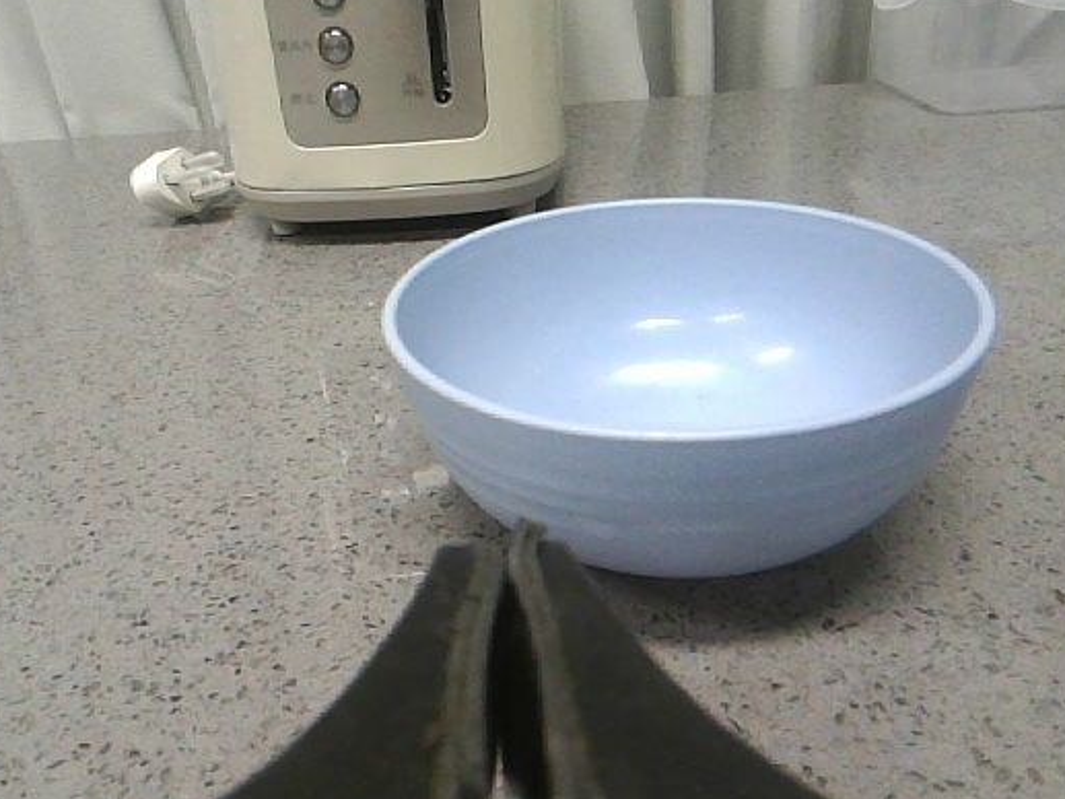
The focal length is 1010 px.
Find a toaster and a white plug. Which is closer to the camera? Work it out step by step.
Toaster: at (390, 62), depth ~ 40.2 cm
White plug: at (180, 184), depth ~ 47.6 cm
Depths: 40.2 < 47.6
Answer: toaster
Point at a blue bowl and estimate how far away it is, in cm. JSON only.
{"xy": [701, 386], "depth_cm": 28.3}
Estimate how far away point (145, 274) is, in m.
0.430
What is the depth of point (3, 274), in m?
0.443
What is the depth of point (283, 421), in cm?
30.6
